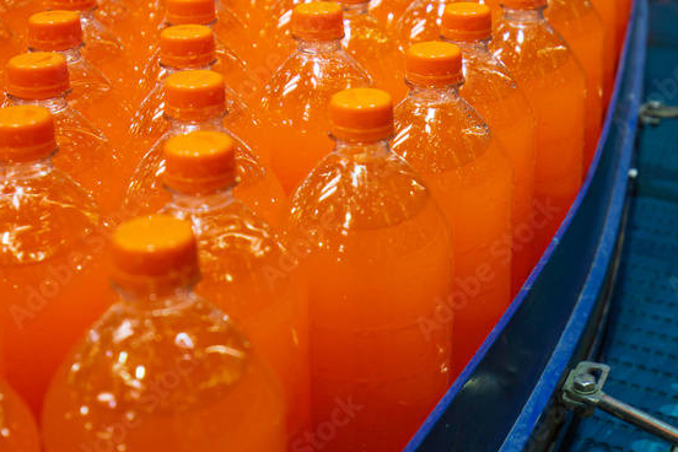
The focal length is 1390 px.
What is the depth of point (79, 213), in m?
0.595
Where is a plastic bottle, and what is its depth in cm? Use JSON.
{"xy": [461, 187], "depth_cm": 68.2}
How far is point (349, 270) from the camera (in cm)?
61.6
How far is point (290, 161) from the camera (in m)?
0.733
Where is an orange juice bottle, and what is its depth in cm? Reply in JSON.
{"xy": [242, 265], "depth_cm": 57.2}
